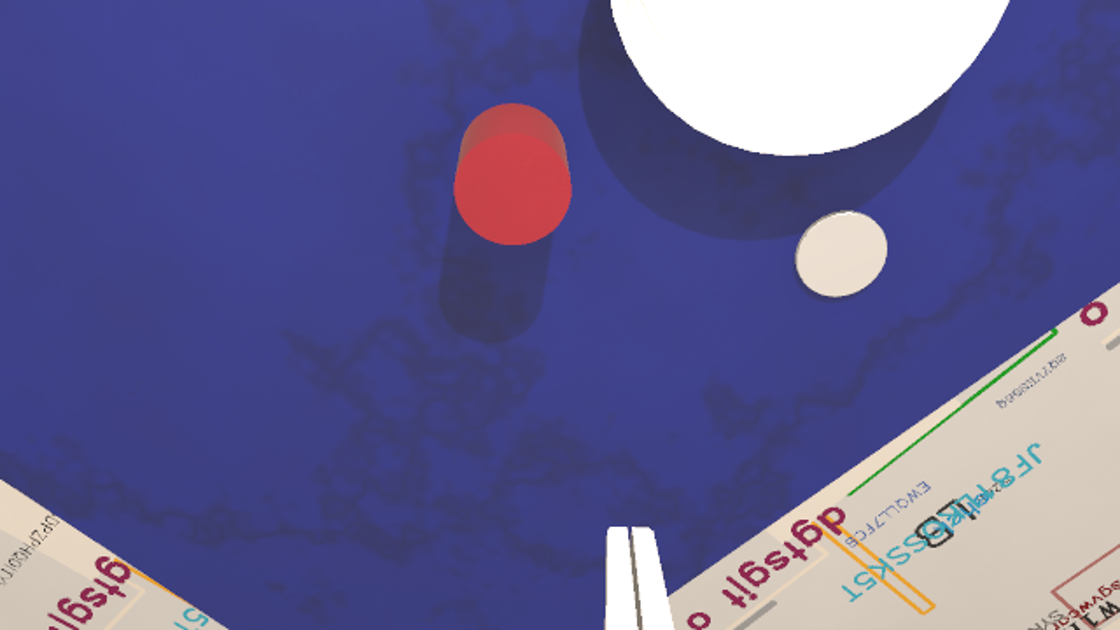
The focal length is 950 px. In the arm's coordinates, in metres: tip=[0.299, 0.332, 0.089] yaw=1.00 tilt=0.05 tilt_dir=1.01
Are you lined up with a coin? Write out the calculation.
Coin: pixel (840, 254)
Spot straight below the gripper: (573, 204)
Gap right in the image ~ 0.075 m
Gap up in the image ~ -0.015 m
Image right, in the arm's axes = (cos(yaw), sin(yaw)) = (cos(1.00), sin(1.00)) = (0.540, 0.841)
Image up, in the arm's axes = (-sin(yaw), cos(yaw)) = (-0.841, 0.540)
Move = gap right * image right + gap up * image up = 0.075 * (0.540, 0.841) + (-0.015) * (-0.841, 0.540) = (0.053, 0.055) m
New position = tip + move = (0.299, 0.332) + (0.053, 0.055) = (0.352, 0.387) m
Length of the move = sqrt(0.053**2 + 0.055**2) = 0.076 m
Lined up (within 0.02 m)? 0.076 >= 0.02, so no
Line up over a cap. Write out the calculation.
Cap: pixel (513, 175)
Spot straight below the gripper: (573, 204)
Gap right in the image ~ -0.016 m
Gap up in the image ~ 0.017 m
Image right, in the arm's axes = (cos(yaw), sin(yaw)) = (cos(1.00), sin(1.00)) = (0.540, 0.841)
Image up, in the arm's axes = (-sin(yaw), cos(yaw)) = (-0.841, 0.540)
Move = gap right * image right + gap up * image up = -0.016 * (0.540, 0.841) + 0.017 * (-0.841, 0.540) = (-0.023, -0.004) m
New position = tip + move = (0.299, 0.332) + (-0.023, -0.004) = (0.276, 0.328) m
Length of the move = sqrt((-0.023)**2 + (-0.004)**2) = 0.023 m
Lined up already (within 0.02 m)? 0.023 >= 0.02, so no
